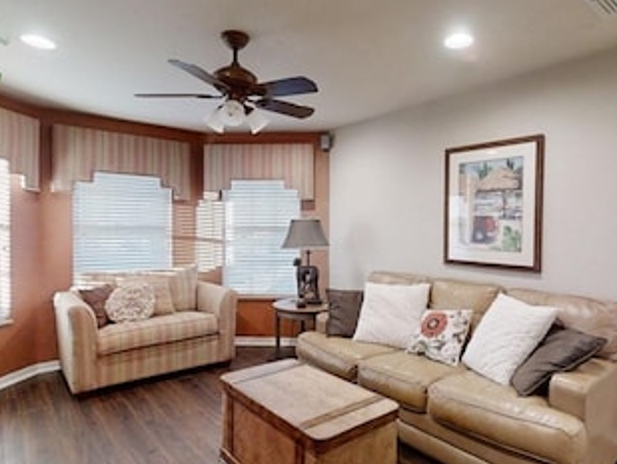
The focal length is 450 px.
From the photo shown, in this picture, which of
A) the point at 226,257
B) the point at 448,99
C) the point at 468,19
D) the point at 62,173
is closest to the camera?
the point at 468,19

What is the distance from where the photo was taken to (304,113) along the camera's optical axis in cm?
297

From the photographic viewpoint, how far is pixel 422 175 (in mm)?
3869

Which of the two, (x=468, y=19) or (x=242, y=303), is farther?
(x=242, y=303)

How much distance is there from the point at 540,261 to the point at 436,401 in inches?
50.1

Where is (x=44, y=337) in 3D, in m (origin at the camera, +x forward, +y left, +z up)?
(4.33, 2.29, -0.93)

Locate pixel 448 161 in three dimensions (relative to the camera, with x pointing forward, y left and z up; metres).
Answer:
(3.60, -1.17, 0.58)

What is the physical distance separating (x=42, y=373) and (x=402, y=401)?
3.33 m

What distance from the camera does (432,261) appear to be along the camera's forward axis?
376cm

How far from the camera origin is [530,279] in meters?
3.00

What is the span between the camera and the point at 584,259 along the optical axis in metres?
2.70

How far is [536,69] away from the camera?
2894 mm

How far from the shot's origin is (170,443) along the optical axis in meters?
2.89

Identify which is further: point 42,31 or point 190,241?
point 190,241

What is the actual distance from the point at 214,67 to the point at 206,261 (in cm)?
256

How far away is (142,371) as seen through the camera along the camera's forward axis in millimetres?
3898

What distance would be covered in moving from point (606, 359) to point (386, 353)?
4.33 feet

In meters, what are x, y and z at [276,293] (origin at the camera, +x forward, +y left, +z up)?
(5.11, 0.31, -0.68)

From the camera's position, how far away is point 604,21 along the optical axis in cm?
219

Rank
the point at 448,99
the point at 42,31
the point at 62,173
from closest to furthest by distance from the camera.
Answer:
the point at 42,31
the point at 448,99
the point at 62,173

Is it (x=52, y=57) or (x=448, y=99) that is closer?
(x=52, y=57)

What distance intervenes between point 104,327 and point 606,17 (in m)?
4.08

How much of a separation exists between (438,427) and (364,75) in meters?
2.32
